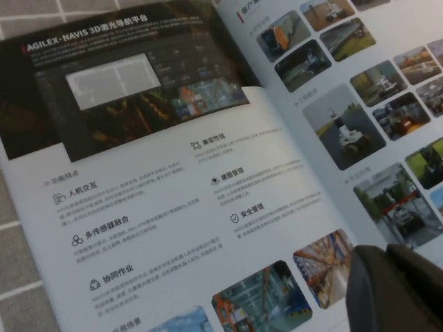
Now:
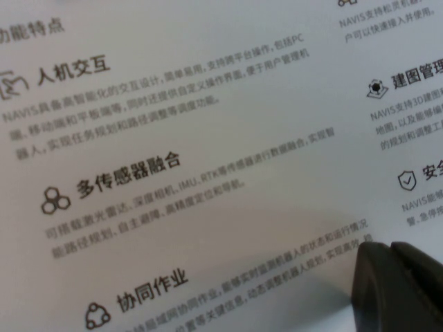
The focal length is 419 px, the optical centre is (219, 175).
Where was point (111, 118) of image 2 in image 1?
[98, 205]
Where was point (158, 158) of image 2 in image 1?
[118, 219]
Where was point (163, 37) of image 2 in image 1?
[118, 176]
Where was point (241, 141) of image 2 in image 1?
[150, 210]
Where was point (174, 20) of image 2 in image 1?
[122, 170]
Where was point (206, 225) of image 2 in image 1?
[137, 242]
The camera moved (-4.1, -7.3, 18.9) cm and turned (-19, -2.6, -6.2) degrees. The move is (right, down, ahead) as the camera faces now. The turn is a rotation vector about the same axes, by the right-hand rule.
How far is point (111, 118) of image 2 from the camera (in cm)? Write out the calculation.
Same point in image 1: (98, 205)
Lens distortion: small
Without the rotation = (98, 205) rotated by (19, 2.6, 6.2) degrees = (120, 51)
Disparity in y = 51 - 118 = -67 px
Pixels from centre = 51 - 175 = -124 px
Depth = (focal length * move down - pixels from centre * move ahead) / disparity = (419 * (-7.3) - (-124) * 18.9) / (-67) = (-3058.7 - (-2343.6)) / (-67) = -715.1 / (-67) = 10.7 cm
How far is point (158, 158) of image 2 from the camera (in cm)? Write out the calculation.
Same point in image 1: (118, 219)
Lens distortion: small
Without the rotation = (118, 219) rotated by (19, 2.6, 6.2) degrees = (139, 68)
Disparity in y = 68 - 158 = -90 px
Pixels from centre = 68 - 175 = -107 px
Depth = (focal length * move down - pixels from centre * move ahead) / disparity = (419 * (-7.3) - (-107) * 18.9) / (-90) = (-3058.7 - (-2022.3)) / (-90) = -1036.4 / (-90) = 11.5 cm
